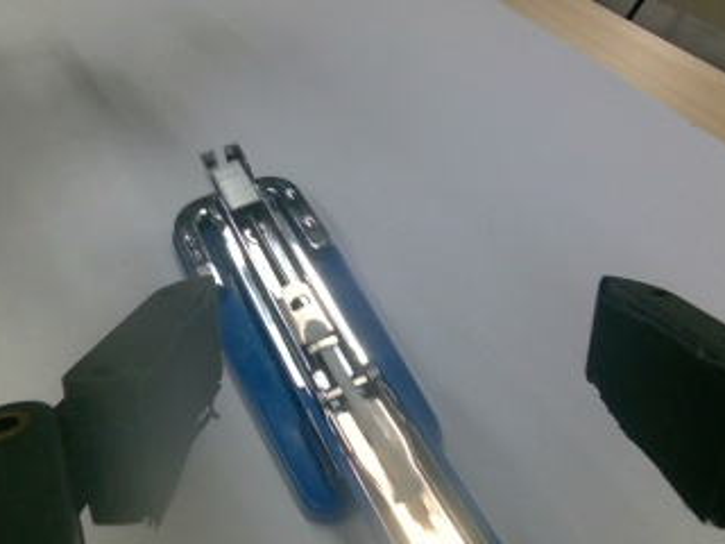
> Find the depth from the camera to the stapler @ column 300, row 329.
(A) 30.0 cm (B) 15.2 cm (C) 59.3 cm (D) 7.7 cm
B
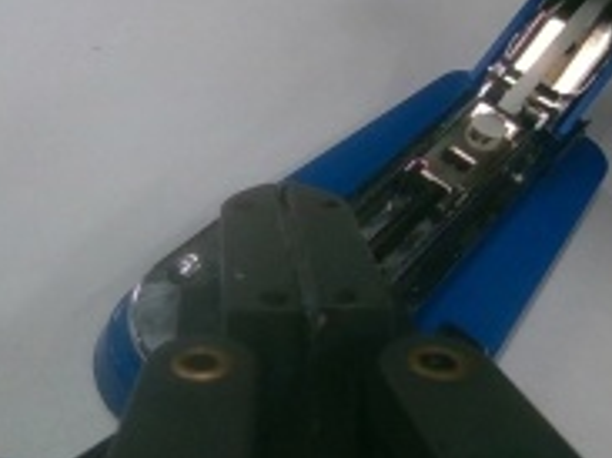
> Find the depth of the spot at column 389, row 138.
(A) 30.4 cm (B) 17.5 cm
B
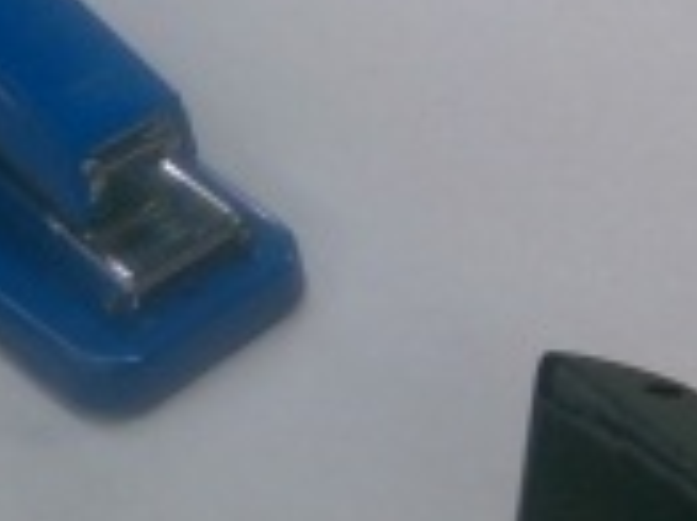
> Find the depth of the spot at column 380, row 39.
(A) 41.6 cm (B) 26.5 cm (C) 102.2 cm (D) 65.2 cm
B
